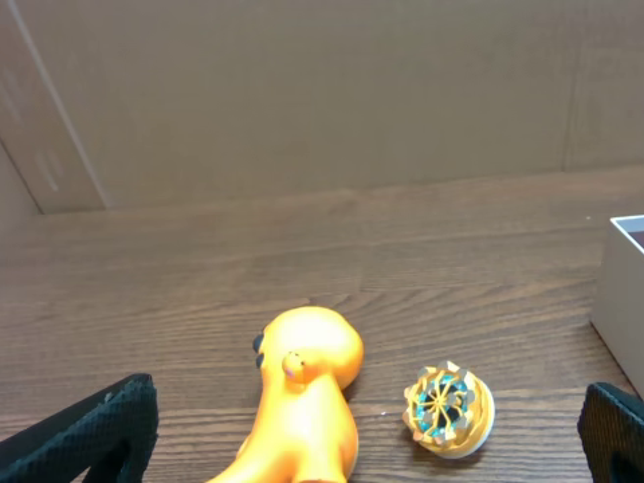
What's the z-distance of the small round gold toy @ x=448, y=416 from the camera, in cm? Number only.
24

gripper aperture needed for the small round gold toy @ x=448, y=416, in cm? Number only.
5

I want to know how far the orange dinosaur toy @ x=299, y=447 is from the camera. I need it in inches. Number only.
8

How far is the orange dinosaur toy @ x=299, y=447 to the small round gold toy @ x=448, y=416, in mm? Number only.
88

